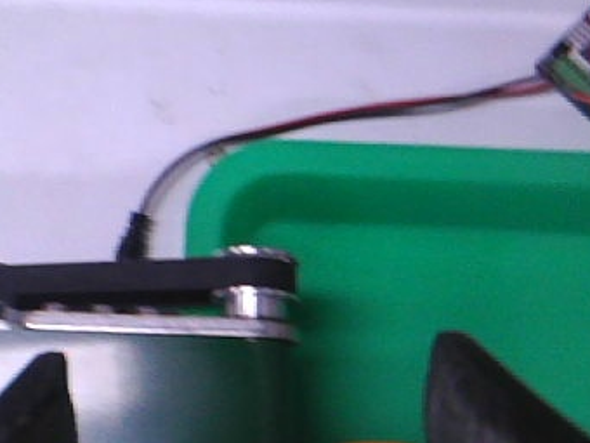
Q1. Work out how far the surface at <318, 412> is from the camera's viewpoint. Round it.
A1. 31 cm

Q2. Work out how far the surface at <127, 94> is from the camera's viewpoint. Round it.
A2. 35 cm

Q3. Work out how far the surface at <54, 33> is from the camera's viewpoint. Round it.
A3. 35 cm

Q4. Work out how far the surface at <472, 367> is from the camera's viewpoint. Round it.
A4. 10 cm

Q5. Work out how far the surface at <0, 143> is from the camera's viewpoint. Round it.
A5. 33 cm

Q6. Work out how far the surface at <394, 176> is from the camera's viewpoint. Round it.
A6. 31 cm

